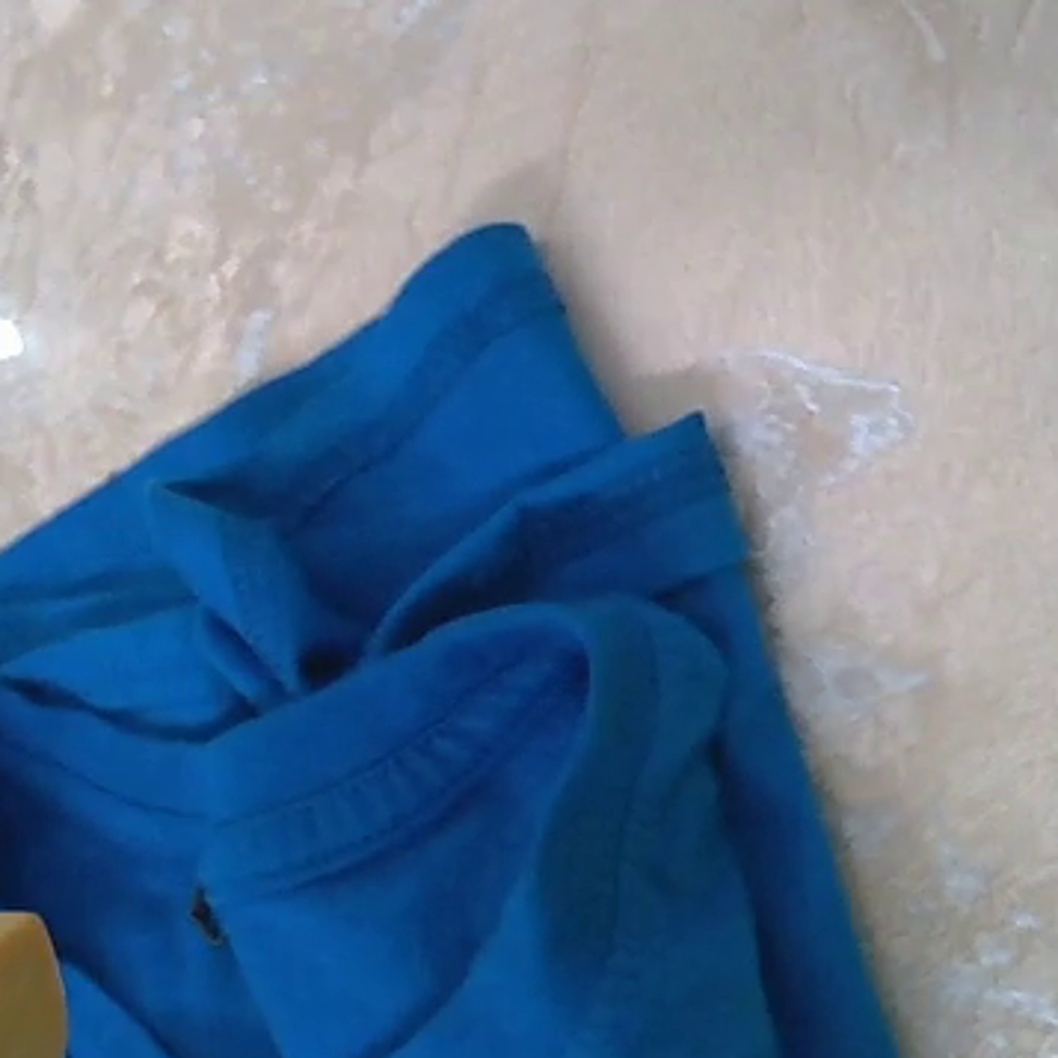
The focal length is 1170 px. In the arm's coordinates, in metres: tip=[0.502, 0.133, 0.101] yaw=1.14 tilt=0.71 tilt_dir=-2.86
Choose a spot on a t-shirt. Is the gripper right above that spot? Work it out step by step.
T-shirt: pixel (366, 733)
Spot straight below the gripper: (861, 812)
Error right in the image: about -0.067 m
Error up in the image: about 0.010 m
Image right, in the arm's axes = (cos(yaw), sin(yaw)) = (cos(1.14), sin(1.14)) = (0.418, 0.909)
Image up, in the arm's axes = (-sin(yaw), cos(yaw)) = (-0.909, 0.418)
Move = error right * image right + error up * image up = -0.067 * (0.418, 0.909) + 0.010 * (-0.909, 0.418) = (-0.037, -0.057) m
Target = tip + move = (0.502, 0.133) + (-0.037, -0.057) = (0.465, 0.076) m
Distance to move = sqrt((-0.037)^2 + (-0.057)^2) = 0.068 m
Lined up (within 0.02 m)? 0.068 >= 0.02, so no
